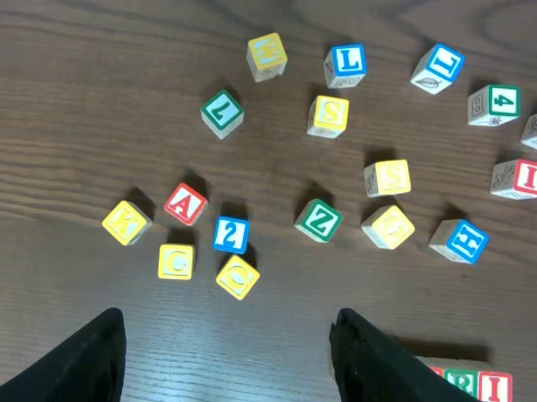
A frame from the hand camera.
<question>Planning a pinch grasp on the yellow-faced cube @ (x=238, y=275): how wide is it? Give it in cm.</question>
<answer>3.1 cm</answer>
<question>How wide should I open the fingers to get around the green-edged cube @ (x=318, y=222)? Give it in cm.</question>
<answer>3.4 cm</answer>
<question>What's the range from the camera to the green-edged cube @ (x=318, y=222)? Give it in cm.</question>
<answer>32.8 cm</answer>
